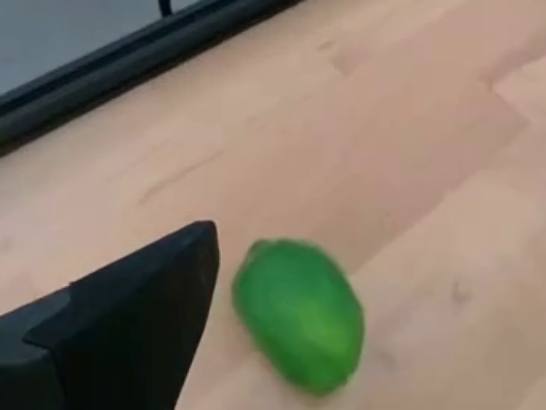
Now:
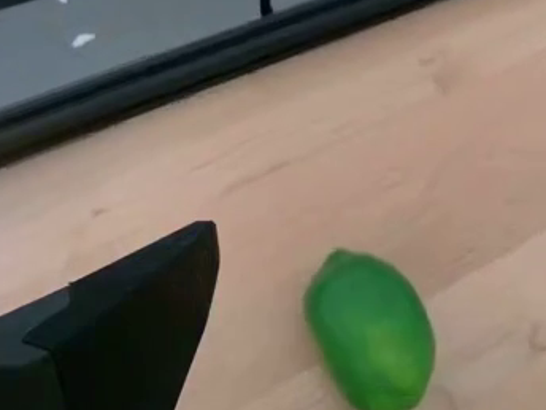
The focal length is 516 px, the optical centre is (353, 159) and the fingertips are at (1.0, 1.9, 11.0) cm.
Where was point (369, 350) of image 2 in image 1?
[301, 328]
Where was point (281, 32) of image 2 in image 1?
[188, 28]
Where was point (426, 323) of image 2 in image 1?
[351, 296]
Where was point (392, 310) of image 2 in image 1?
[316, 290]
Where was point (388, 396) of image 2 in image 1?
[324, 369]
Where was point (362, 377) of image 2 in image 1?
[298, 355]
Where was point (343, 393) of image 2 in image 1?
[283, 373]
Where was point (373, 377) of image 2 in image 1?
[308, 353]
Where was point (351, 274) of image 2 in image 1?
[273, 261]
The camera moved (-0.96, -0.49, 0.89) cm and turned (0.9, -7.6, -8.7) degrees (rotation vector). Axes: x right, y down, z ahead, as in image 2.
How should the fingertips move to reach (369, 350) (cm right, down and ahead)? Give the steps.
In image 1: (301, 328)
Lens distortion: small
Without the rotation = (301, 328) rotated by (-0.9, 7.6, 8.7) degrees = (344, 331)
Disparity in x = 344 - 369 = -25 px
Pixels from centre = 344 - 353 = -9 px
Depth = (focal length × move right - pixels from centre × move ahead) / disparity = (516 × (-0.96) - (-9) × 0.89) / (-25) = (-495.36 - (-8.01)) / (-25) = -487.35 / (-25) = 19.5 cm
Right of the camera = (x - centre x) × depth / focal length = (369 - 353) × 19.5 / 516 = 0.6 cm
Down from the camera = (y - centre y) × depth / focal length = (350 - 159) × 19.5 / 516 = 7.2 cm
Offset = (right, down, depth) - fingertips = (0.6, 7.2, 19.5) - (1.0, 1.9, 11.0) = (-0.4, 5.3, 8.5) cm
Would the fingertips close on that exact spot? no
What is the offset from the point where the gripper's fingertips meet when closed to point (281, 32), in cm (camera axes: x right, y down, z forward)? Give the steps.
In image 1: (188, 28)
Lens distortion: small
Without the rotation = (188, 28) rotated by (-0.9, 7.6, 8.7) degrees = (281, 23)
Disparity in y = 23 - 32 = -9 px, too small to triangulate
Depth by eye ≈ 28.6 cm
Right of the camera = (x - centre x) × depth / focal length = (281 - 353) × 28.6 / 516 = -4.0 cm
Down from the camera = (y - centre y) × depth / focal length = (32 - 159) × 28.6 / 516 = -7.0 cm
Offset = (right, down, depth) - fingertips = (-4.0, -7.0, 28.6) - (1.0, 1.9, 11.0) = (-5.0, -8.9, 17.6) cm
Would the fingertips close on that exact spot? no
